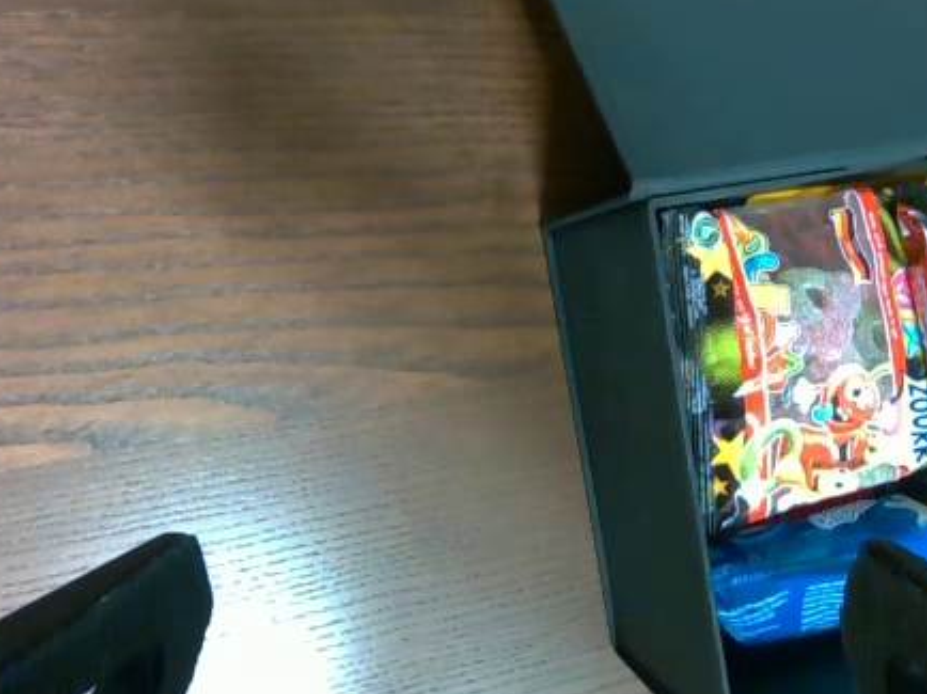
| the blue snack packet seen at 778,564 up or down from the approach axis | down |
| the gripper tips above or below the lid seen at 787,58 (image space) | below |
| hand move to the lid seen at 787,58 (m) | right by 0.09, up by 0.05, forward by 0.18 |
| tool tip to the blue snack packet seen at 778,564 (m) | 0.18 |
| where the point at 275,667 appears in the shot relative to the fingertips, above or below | below |
